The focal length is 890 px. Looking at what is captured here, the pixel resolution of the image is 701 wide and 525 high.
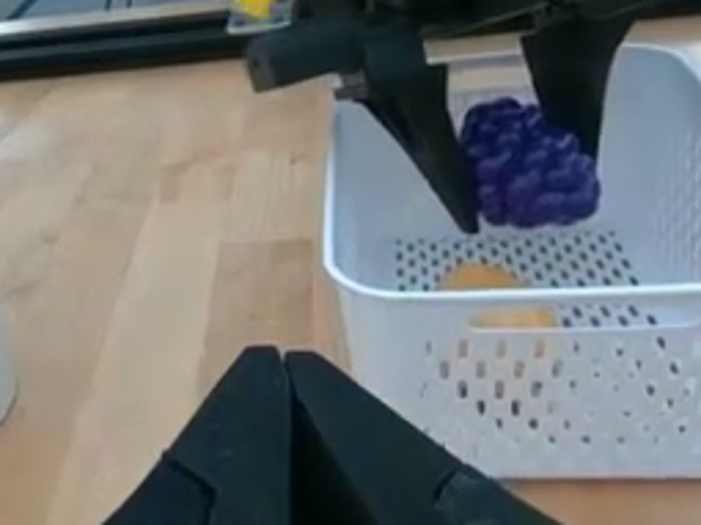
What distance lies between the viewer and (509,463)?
31.2cm

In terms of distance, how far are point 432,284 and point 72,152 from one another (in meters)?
0.29

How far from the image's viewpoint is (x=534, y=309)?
27.5cm

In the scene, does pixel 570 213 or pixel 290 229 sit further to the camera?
pixel 290 229

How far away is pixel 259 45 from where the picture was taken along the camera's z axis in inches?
12.62

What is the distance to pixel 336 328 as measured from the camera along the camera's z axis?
1.300 ft

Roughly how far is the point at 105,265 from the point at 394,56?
203mm

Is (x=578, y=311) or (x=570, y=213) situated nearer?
(x=578, y=311)

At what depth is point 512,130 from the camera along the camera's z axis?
36.7 centimetres

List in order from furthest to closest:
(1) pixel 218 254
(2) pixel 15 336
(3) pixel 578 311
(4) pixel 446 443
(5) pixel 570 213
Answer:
(1) pixel 218 254 > (2) pixel 15 336 > (5) pixel 570 213 > (4) pixel 446 443 > (3) pixel 578 311

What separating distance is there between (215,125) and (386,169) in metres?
0.20

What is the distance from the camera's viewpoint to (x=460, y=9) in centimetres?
33.7

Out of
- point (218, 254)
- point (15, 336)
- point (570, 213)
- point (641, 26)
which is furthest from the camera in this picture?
point (641, 26)

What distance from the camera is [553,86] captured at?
37.5cm

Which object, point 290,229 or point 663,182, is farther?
point 290,229

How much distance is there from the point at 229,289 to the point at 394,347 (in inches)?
6.24

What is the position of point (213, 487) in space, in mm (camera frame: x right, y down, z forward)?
(-11, 18, 70)

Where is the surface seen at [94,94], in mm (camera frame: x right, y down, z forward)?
(-197, -129, 662)

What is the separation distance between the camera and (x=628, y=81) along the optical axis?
422 millimetres

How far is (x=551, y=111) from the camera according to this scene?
382 mm

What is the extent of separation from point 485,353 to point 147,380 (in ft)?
0.52

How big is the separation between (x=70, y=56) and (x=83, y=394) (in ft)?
1.35

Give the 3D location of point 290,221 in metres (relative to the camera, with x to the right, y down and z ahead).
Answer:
(-0.034, -0.022, 0.477)
